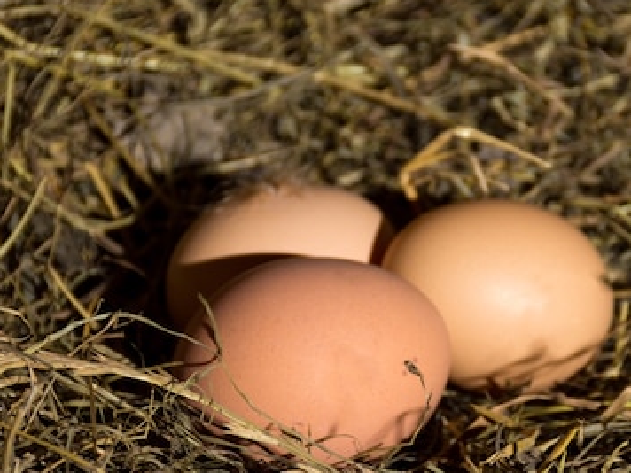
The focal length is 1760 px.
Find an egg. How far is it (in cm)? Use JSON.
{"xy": [319, 353], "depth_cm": 35.6}
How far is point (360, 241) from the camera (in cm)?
40.2
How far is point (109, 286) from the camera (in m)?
0.416
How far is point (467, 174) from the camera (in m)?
0.444
